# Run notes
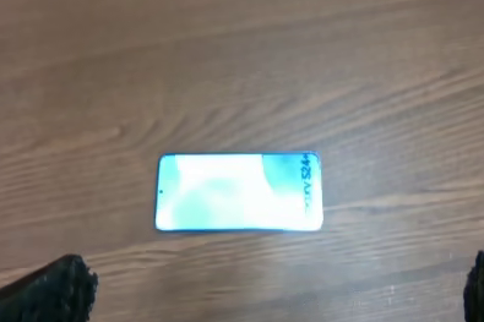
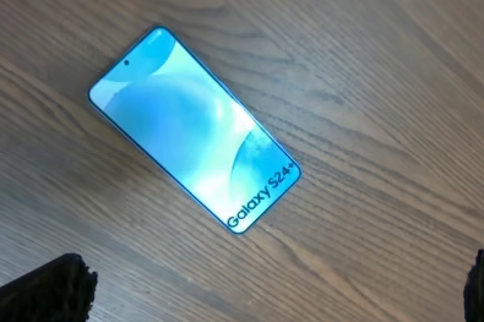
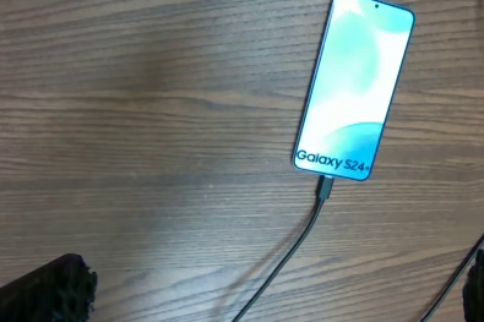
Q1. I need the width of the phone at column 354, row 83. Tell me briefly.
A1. About 3.0 inches across.

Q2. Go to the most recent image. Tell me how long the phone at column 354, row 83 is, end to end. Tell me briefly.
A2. Maybe 6.2 inches.

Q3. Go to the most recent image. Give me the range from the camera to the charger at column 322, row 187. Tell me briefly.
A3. Its depth is about 14.5 inches.

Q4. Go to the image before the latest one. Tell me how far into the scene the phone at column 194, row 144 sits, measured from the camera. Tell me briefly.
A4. Close to 11.7 inches.

